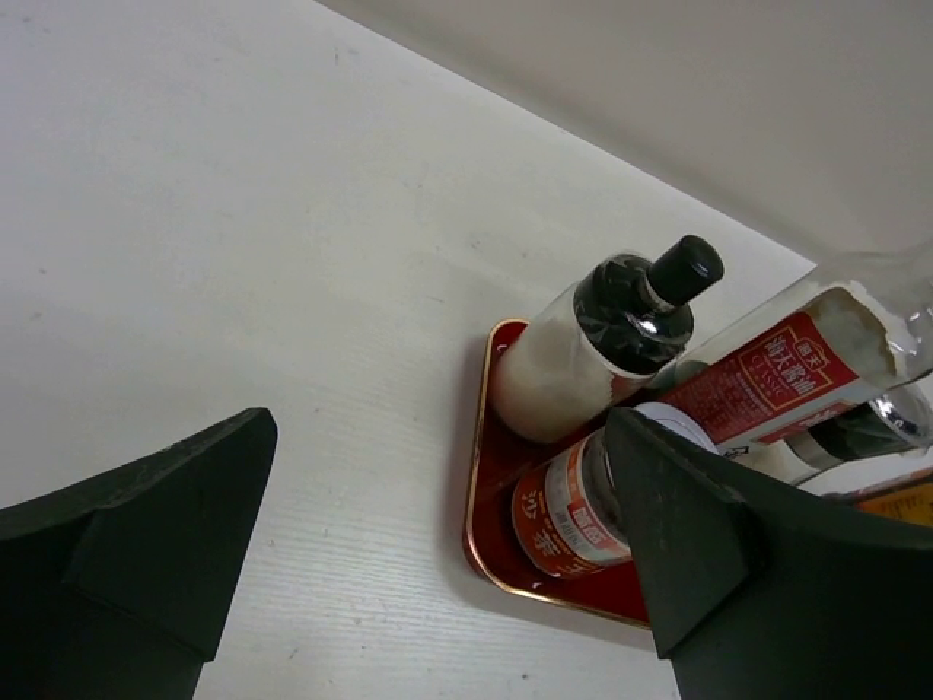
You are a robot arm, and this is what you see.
Q: For the next grasp on the red tray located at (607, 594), shift left or shift right?
A) right
B) left
A: A)
Q: how far do I still have to push forward to be even with the tall bottle located at (843, 336)
A) 4.7 cm
B) 7.6 cm
C) 2.9 cm
A: B)
Q: quick check: the tall bottle located at (843, 336) left or right of the tool tip
A) left
B) right
A: B)
